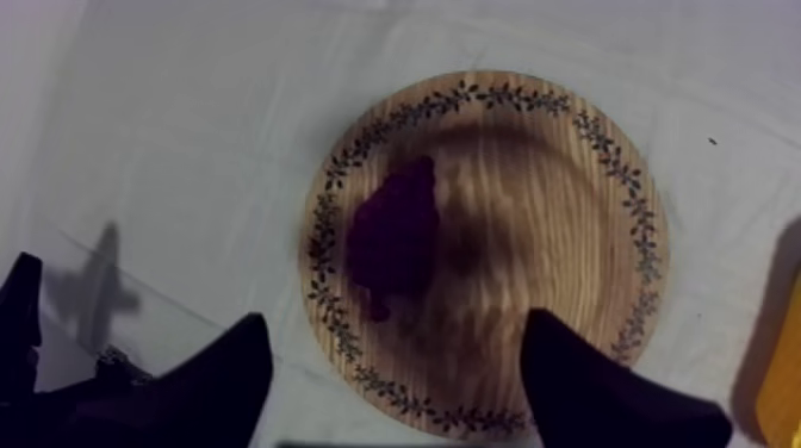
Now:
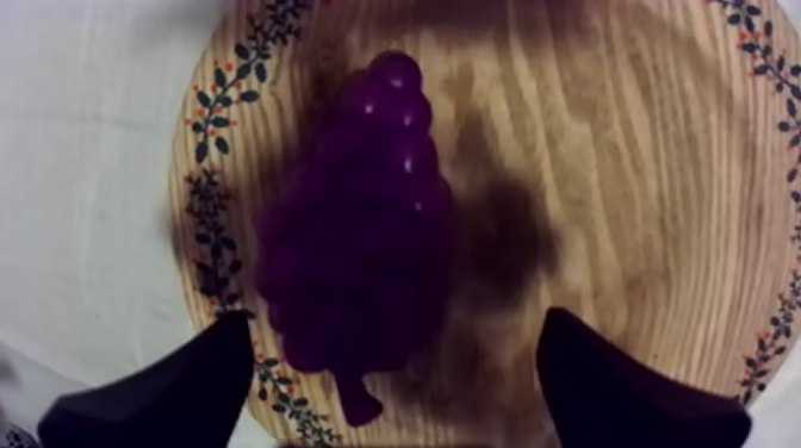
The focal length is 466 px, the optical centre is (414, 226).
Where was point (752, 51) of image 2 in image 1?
[606, 163]
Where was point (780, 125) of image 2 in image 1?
[624, 203]
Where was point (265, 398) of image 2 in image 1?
[325, 321]
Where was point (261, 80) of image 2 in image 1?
[364, 158]
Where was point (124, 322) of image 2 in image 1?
[252, 270]
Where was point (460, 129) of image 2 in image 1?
[450, 194]
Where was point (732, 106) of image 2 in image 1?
[593, 193]
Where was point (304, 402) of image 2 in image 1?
[347, 326]
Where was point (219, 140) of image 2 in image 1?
[339, 181]
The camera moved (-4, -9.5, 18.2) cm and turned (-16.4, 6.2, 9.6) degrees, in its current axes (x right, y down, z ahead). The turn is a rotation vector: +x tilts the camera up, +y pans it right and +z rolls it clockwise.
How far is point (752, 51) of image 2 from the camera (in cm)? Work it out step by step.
In image 1: (606, 163)
Lens distortion: too large to triangulate
Estimated depth ~ 14.2 cm
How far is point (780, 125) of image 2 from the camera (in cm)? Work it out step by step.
In image 1: (624, 203)
Lens distortion: too large to triangulate
Estimated depth ~ 14.9 cm
